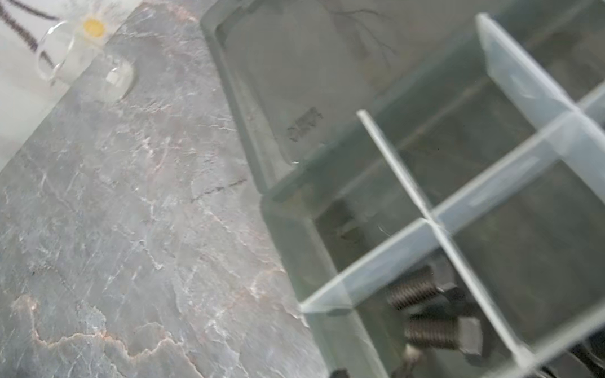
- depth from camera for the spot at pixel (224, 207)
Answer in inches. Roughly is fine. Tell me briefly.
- Estimated at 12 in.
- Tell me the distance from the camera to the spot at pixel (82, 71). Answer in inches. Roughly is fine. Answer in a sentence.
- I'd say 18 in.
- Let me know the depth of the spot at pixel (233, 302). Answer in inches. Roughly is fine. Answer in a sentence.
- I'd estimate 11 in.
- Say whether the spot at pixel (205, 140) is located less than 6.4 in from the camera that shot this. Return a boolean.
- False
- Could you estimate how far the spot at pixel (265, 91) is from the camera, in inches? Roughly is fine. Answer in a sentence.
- I'd say 12 in.
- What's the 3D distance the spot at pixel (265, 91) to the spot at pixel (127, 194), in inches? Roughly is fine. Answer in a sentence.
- The distance is about 6 in.
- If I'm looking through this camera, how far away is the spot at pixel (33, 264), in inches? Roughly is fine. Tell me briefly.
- Close to 16 in.
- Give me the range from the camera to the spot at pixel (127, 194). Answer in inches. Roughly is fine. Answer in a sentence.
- I'd say 14 in.
